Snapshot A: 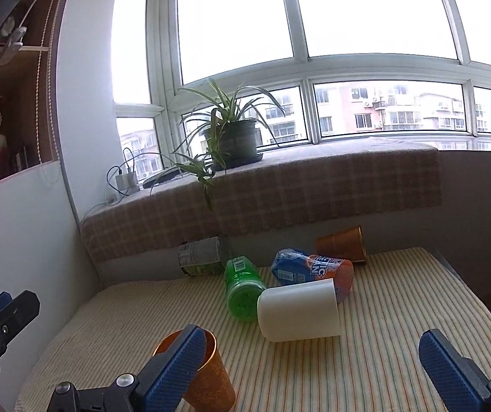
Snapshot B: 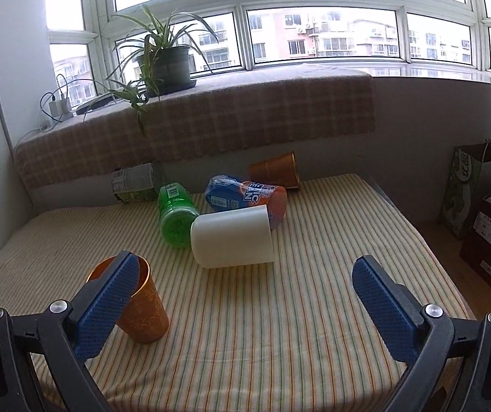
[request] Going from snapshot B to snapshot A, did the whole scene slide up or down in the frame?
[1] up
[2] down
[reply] [2] down
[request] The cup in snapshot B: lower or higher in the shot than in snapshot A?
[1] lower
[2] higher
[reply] [2] higher
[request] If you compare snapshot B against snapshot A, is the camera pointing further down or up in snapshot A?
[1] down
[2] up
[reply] [2] up
